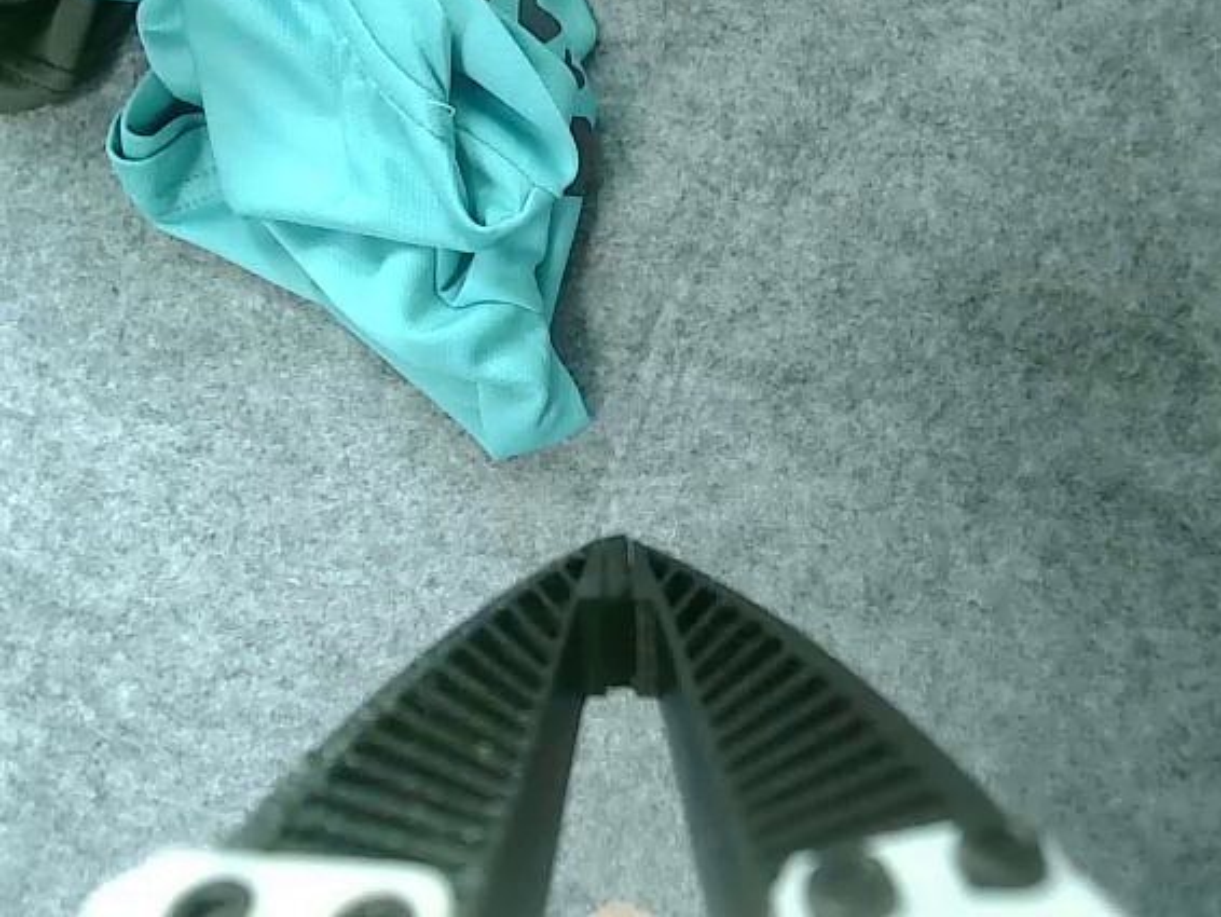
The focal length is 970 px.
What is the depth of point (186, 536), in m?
0.28
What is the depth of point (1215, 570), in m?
0.27
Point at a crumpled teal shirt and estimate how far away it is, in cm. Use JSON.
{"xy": [369, 139], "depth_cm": 23.4}
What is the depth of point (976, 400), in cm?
26.7
